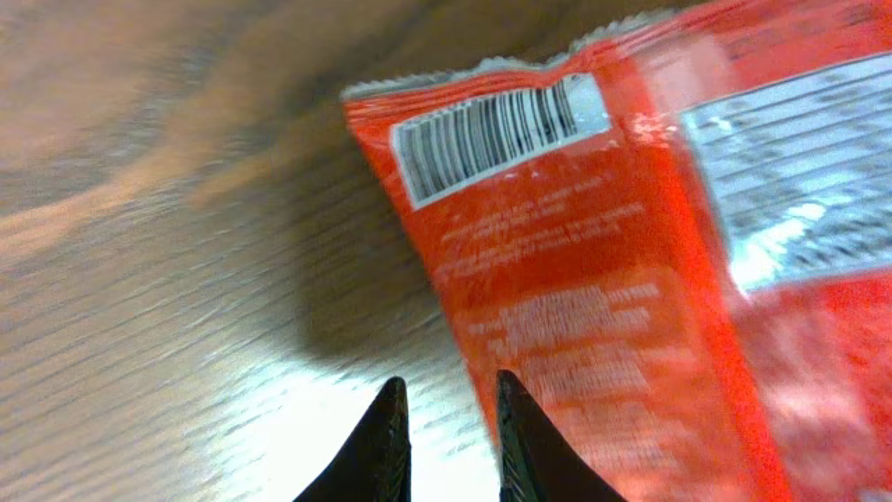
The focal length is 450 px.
(1) Excluding the object nearer the left edge of the view, which one remains, the crinkled red packet seen at (636,183) or the barcode seen at (460,144)?
Solution: the crinkled red packet
(2) Measured horizontally, which is nearer the left border of the photo: the barcode seen at (460,144) or the crinkled red packet seen at (636,183)?
Solution: the barcode
